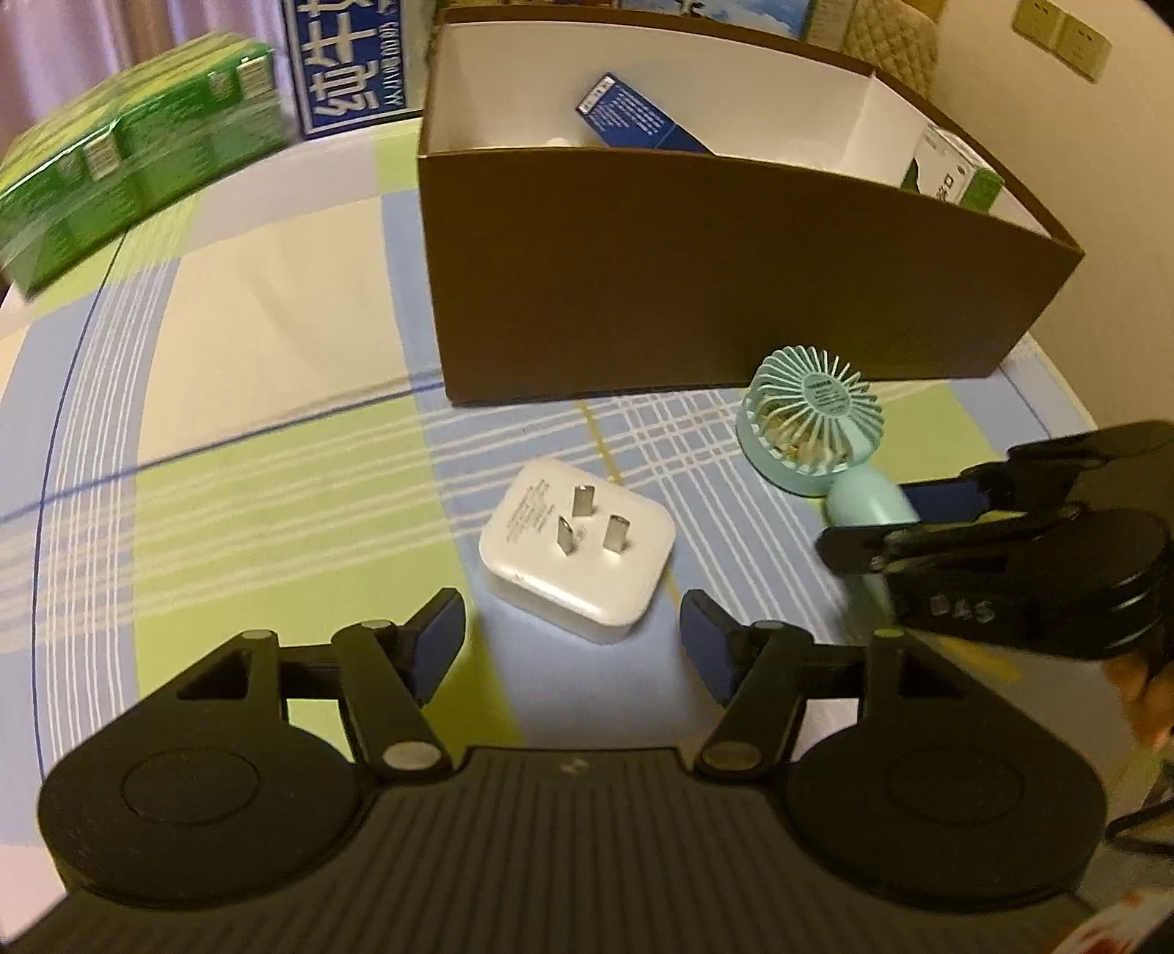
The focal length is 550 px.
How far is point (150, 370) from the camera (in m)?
0.230
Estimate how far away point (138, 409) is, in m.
0.217
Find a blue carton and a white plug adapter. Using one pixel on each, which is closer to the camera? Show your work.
Blue carton: pixel (638, 117), depth ≈ 27.1 cm
White plug adapter: pixel (577, 560), depth ≈ 17.4 cm
Compare the depths: 17.4 < 27.1
Closer: white plug adapter
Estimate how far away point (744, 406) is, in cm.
22.6
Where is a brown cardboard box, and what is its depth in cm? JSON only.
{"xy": [719, 295], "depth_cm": 19.9}
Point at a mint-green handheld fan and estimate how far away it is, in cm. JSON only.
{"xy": [810, 421], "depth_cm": 20.2}
